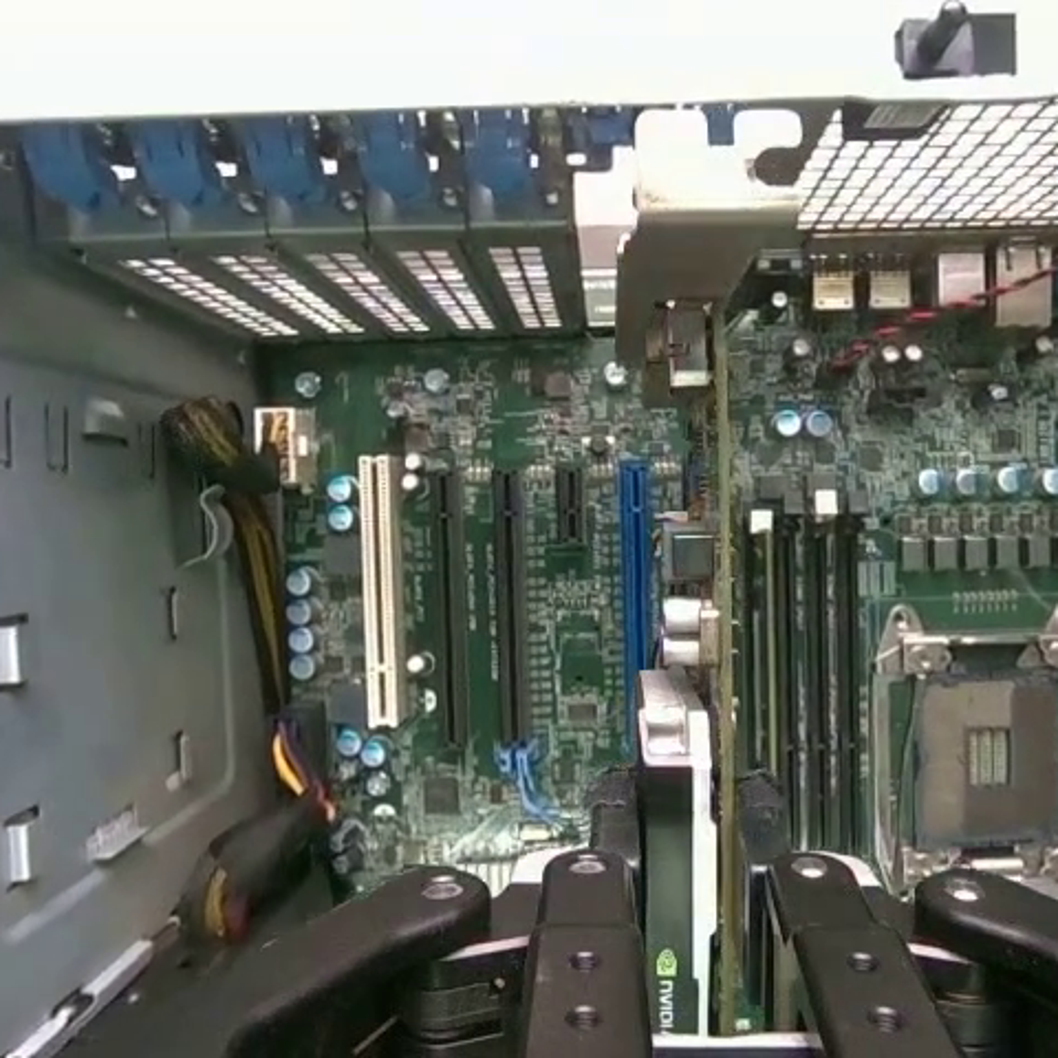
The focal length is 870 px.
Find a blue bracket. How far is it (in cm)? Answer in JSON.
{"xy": [67, 159], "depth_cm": 15.9}
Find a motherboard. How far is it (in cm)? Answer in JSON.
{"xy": [948, 483], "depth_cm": 28.5}
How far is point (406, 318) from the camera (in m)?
0.254
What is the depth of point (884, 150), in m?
0.187
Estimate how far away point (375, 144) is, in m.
0.159
